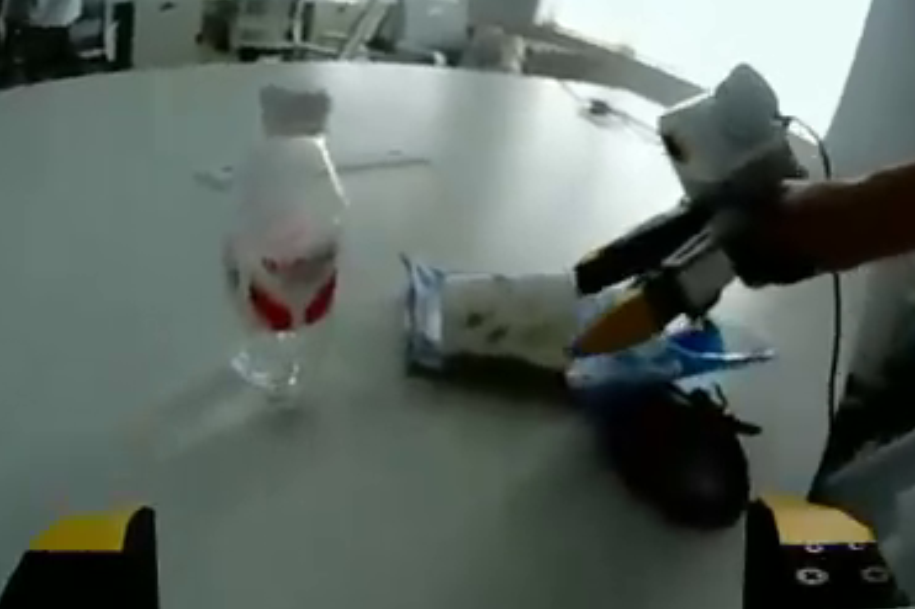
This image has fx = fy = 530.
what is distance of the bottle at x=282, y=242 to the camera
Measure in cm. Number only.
22.4
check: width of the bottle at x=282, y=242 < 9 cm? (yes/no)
yes
